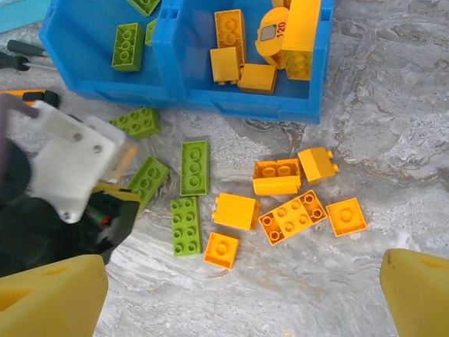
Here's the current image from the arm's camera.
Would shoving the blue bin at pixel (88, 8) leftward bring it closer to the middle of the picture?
no
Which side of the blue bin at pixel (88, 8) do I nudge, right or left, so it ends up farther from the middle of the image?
right
